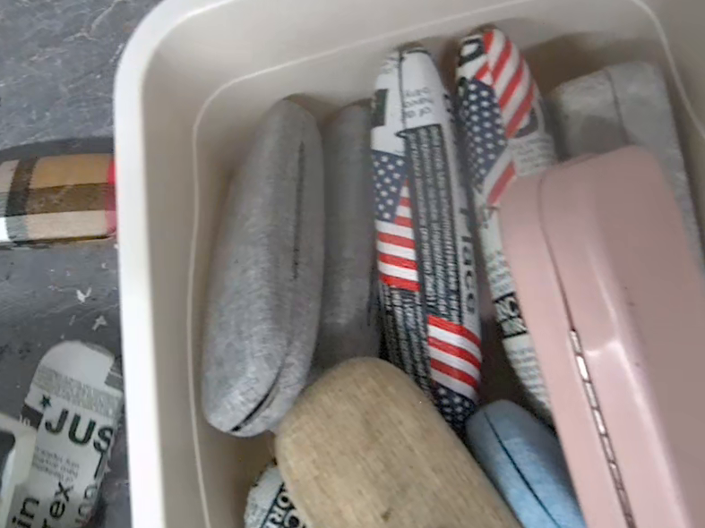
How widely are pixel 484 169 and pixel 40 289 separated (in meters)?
0.321

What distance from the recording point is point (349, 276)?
265mm

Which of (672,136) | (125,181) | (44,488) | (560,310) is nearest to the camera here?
(560,310)

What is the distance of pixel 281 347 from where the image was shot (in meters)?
0.212

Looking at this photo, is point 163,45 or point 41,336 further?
point 41,336

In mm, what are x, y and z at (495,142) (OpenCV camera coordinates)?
(54, -46, 258)

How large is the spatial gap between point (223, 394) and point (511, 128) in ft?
0.492

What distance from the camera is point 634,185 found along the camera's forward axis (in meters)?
0.210

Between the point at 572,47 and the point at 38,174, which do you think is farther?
the point at 38,174

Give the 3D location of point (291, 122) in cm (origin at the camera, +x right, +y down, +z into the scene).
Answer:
(-3.1, -6.3, 28.1)

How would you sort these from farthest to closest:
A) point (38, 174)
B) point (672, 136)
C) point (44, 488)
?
point (38, 174)
point (44, 488)
point (672, 136)

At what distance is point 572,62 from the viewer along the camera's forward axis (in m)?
0.295

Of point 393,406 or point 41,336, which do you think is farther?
point 41,336

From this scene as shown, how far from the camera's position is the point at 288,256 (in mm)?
232

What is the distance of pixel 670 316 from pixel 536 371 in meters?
0.057

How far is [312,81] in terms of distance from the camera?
0.295 m

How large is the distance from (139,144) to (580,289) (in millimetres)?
160

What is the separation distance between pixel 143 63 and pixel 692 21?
20.3 cm

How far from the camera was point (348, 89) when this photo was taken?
12.10 inches

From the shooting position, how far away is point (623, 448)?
0.199 meters

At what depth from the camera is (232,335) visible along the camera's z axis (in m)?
0.220

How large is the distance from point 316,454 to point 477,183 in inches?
4.82

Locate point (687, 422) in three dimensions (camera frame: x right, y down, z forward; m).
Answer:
(0.094, 0.043, 0.205)
